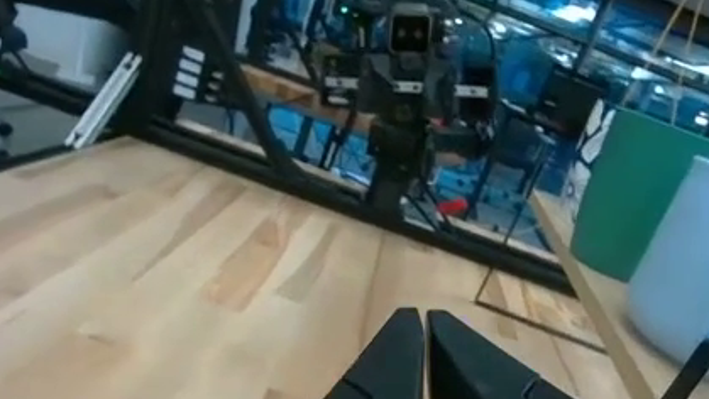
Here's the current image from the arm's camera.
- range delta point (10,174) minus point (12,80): -24 centimeters
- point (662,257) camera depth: 26 centimeters
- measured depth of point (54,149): 64 centimeters
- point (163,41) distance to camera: 74 centimeters
